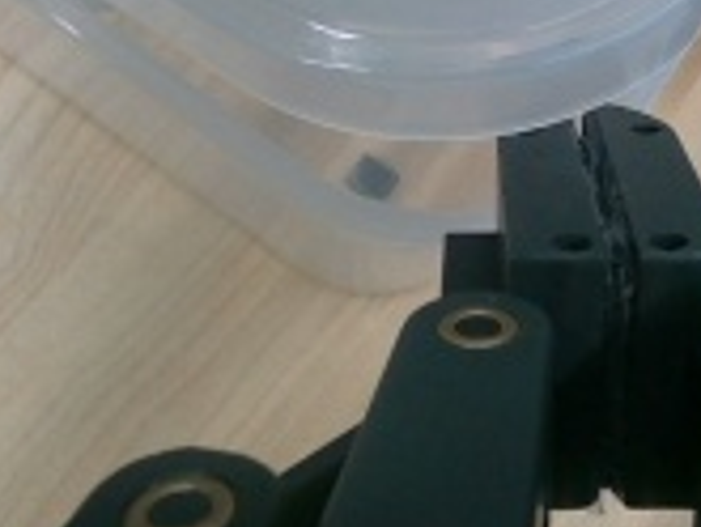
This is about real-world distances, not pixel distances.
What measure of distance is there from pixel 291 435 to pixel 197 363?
2.8 cm

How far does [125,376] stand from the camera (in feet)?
0.746

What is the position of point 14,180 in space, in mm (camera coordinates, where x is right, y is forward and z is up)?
(-78, 233, 20)

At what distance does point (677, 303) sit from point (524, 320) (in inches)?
0.63

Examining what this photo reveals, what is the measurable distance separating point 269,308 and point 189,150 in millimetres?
44

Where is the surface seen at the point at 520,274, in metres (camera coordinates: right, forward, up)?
(0.016, 0.086, -0.001)

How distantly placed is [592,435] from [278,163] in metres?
0.158

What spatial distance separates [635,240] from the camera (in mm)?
86

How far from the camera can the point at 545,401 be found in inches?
2.72

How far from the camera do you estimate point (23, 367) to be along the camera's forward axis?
8.92 inches

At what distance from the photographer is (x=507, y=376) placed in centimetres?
7.2

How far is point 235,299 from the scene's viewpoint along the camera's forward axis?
0.231 meters

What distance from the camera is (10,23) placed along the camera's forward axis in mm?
235

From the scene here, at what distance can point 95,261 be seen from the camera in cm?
23.1

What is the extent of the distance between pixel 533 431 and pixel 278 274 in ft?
0.559

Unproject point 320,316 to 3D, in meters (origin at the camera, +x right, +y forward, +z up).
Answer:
(-0.006, 0.231, -0.013)

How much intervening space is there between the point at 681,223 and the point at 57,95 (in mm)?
185

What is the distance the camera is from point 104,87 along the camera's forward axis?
0.236 metres
